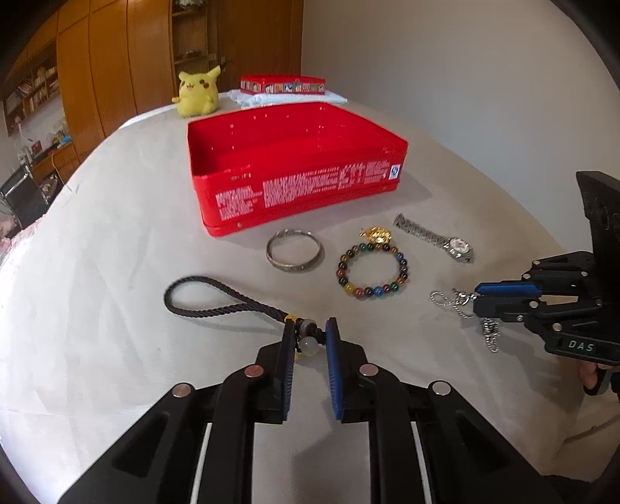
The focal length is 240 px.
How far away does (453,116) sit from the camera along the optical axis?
0.829 meters

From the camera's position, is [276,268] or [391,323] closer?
[391,323]

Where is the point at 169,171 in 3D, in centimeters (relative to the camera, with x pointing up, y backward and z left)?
(14.7, -31.0, 22.3)

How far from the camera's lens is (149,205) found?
251mm

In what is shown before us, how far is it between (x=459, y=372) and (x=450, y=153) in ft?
1.645

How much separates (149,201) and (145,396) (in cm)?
24.8

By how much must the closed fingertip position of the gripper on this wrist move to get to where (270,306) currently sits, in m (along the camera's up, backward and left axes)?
(0.003, -0.043, 0.029)

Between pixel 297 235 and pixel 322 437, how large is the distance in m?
0.172

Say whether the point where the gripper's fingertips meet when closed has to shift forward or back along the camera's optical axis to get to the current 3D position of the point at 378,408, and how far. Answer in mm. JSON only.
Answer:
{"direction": "back", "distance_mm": 71}

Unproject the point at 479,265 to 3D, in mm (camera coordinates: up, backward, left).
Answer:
(-2, -211, -184)

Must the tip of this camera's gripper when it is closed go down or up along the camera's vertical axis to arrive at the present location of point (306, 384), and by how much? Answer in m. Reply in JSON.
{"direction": "down", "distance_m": 0.041}

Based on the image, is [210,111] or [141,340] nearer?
[141,340]

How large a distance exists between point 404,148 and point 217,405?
0.295 metres

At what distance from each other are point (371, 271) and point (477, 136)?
1.078 metres

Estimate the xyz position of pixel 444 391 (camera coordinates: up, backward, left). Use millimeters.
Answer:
(-43, -62, -45)

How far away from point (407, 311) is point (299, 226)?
0.128 m

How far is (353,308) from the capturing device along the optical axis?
176 millimetres

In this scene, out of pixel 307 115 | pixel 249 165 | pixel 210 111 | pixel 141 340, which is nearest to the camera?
pixel 141 340

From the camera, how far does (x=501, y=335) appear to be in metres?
0.156

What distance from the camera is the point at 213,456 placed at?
40mm

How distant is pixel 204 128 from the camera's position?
0.312 m

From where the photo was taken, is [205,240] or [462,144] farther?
[462,144]

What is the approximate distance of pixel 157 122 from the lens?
549mm

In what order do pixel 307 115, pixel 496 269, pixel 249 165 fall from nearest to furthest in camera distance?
pixel 249 165 → pixel 496 269 → pixel 307 115

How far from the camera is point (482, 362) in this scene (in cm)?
14.2

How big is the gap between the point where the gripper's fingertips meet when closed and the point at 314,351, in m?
0.015

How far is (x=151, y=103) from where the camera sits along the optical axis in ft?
4.307
